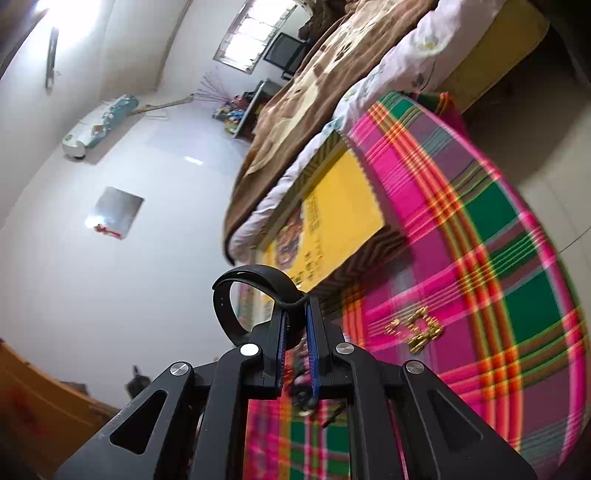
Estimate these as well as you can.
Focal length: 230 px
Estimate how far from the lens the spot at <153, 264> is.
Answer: 137.4 centimetres
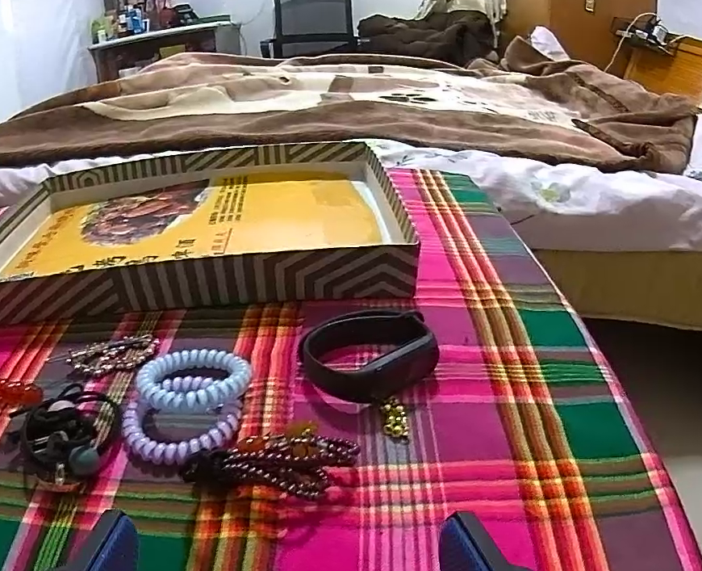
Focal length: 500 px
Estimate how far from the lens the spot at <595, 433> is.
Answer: 20.6 centimetres
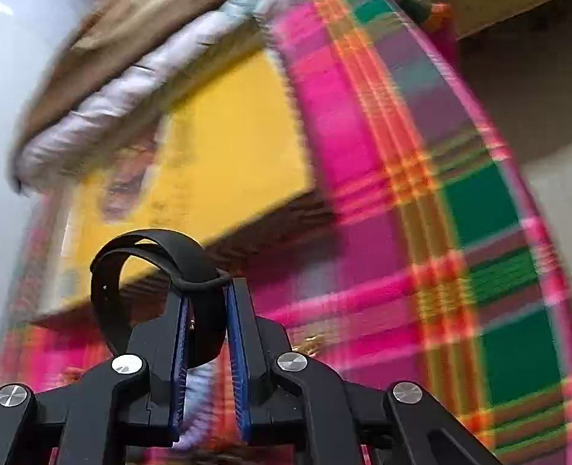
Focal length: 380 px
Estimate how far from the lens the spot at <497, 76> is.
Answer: 73.8 centimetres
